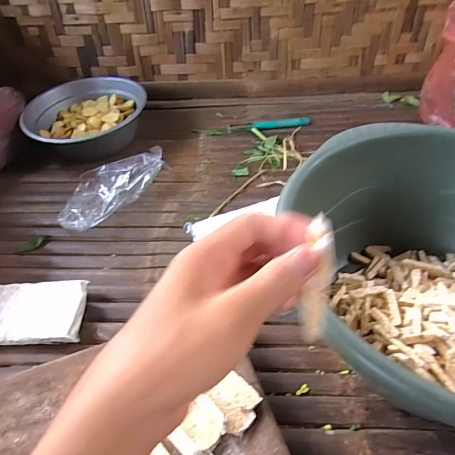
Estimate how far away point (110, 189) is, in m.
0.599
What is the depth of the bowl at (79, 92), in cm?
75.9
